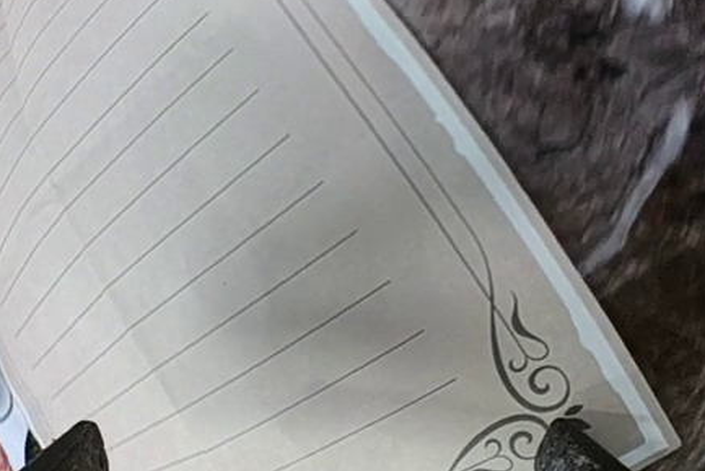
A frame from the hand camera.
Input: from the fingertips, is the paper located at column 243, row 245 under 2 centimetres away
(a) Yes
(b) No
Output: b
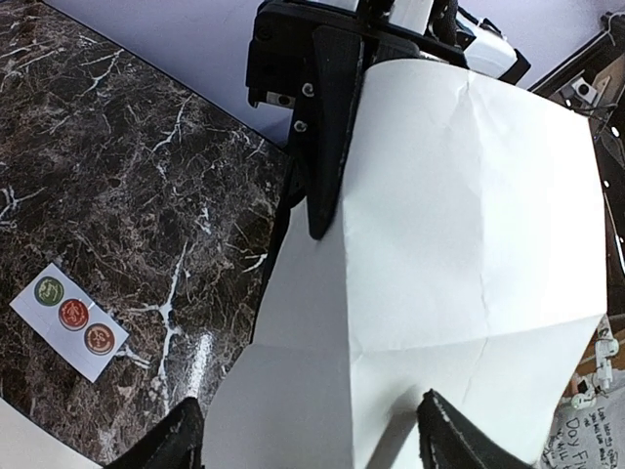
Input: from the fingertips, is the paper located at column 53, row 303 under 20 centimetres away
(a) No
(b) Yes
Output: a
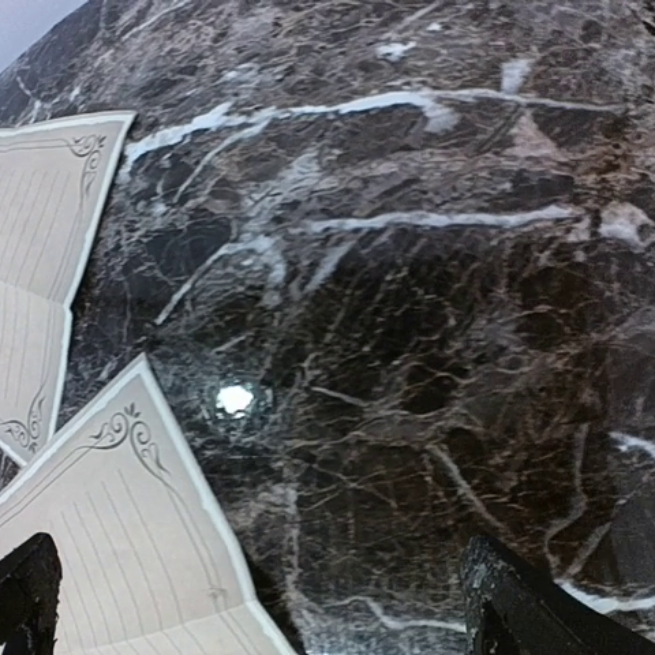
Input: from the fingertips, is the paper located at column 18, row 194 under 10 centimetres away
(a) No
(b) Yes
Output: a
